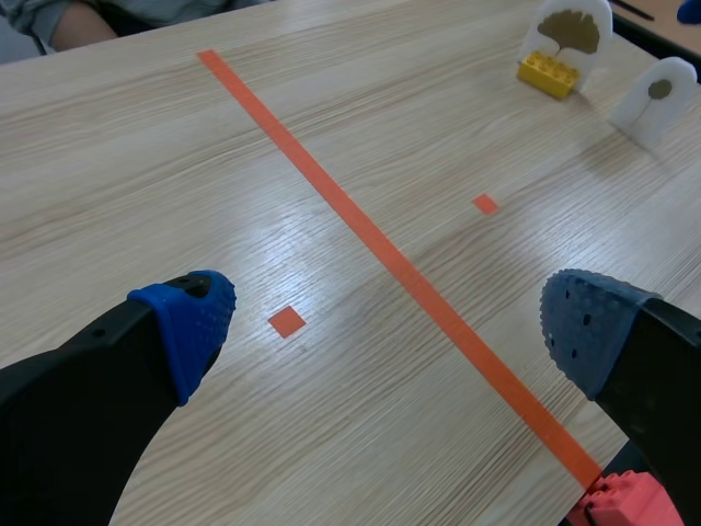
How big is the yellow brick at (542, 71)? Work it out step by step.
Physical size ~ 6.5 cm
Edges: (523, 61), (572, 87)
Size in pixels = sqrt((572 - 523)**2 + (87 - 61)**2) = 55 px
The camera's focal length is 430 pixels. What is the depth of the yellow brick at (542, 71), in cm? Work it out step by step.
Distance from the camera = focal length * physical size / size in pixels = 430 * 6.5 / 55 = 50.8 cm
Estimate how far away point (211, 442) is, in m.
0.263
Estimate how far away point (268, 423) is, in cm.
27.3
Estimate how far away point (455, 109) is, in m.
0.474
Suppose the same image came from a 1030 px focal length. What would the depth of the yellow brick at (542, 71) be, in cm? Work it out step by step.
Distance from the camera = focal length * physical size / size in pixels = 1030 * 6.5 / 55 = 121.7 cm
